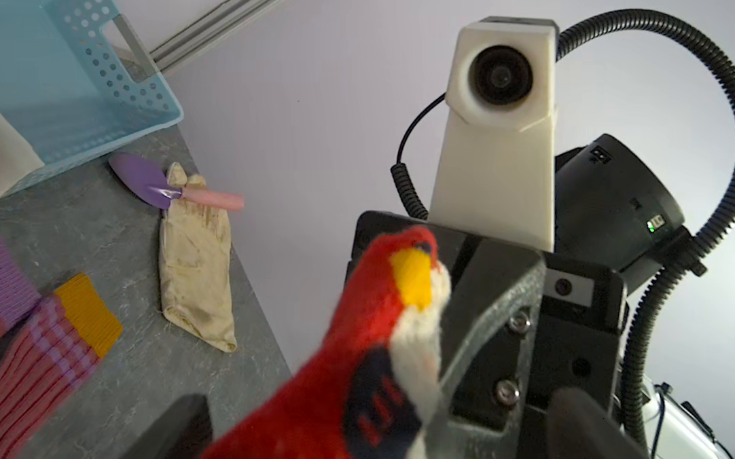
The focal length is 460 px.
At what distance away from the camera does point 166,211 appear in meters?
0.611

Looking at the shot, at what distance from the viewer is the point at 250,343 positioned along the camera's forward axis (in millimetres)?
682

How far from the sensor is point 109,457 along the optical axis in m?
0.417

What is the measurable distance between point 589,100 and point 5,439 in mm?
800

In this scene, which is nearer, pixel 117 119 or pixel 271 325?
pixel 117 119

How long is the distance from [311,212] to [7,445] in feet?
1.663

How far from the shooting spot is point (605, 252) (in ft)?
0.643

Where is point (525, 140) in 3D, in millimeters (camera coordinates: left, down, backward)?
(-49, -26, -140)

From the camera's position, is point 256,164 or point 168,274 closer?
point 168,274

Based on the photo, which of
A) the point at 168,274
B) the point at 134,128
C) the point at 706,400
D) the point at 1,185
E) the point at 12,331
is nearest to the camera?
the point at 1,185

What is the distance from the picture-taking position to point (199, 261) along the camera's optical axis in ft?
2.048

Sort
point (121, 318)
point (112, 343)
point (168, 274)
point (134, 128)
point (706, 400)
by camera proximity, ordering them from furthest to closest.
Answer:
point (706, 400) > point (134, 128) > point (168, 274) > point (121, 318) > point (112, 343)

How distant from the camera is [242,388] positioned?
0.621m

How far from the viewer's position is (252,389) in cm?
64.0

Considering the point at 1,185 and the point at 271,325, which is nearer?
the point at 1,185

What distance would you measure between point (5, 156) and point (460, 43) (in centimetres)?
34.6

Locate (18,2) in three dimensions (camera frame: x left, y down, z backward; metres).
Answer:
(0.404, -0.247, -0.502)

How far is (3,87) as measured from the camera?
44.5 cm

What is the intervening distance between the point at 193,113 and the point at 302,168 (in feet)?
0.728

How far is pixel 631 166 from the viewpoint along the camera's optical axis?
0.194 metres

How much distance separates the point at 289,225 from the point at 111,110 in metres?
0.322

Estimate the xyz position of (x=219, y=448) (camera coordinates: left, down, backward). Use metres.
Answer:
(0.022, 0.030, -0.074)

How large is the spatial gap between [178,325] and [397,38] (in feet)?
1.721
